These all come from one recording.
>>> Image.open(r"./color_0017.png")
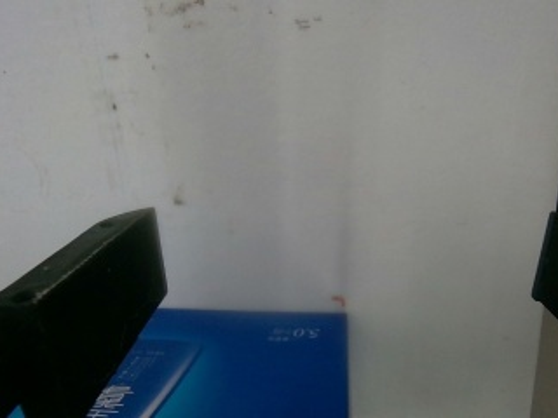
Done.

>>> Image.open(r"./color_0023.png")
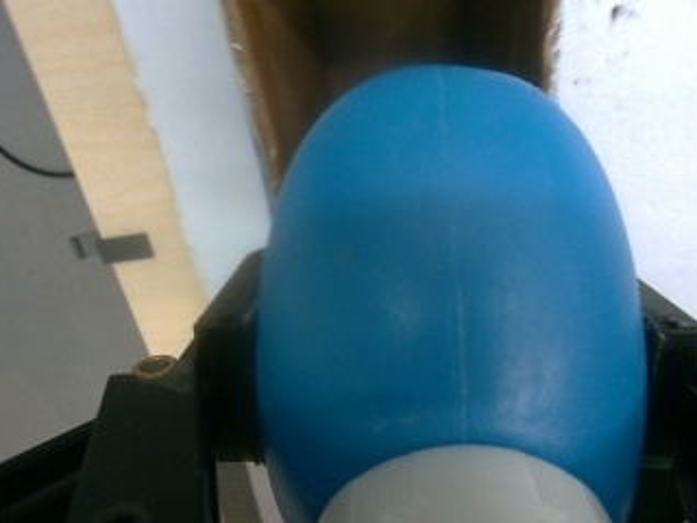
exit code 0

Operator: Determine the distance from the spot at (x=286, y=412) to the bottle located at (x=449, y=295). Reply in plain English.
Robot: About 29 millimeters, straight-line.
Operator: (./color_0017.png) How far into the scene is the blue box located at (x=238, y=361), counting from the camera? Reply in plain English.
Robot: About 228 millimeters.
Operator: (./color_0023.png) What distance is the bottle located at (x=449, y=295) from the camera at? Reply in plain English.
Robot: About 64 millimeters.
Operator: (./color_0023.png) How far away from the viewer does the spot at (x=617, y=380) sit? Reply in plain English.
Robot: Around 64 millimeters.
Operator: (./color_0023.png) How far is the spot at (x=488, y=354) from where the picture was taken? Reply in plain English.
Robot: Depth: 61 millimeters.
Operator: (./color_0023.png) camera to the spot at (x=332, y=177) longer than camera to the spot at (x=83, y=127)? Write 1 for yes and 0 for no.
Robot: 0
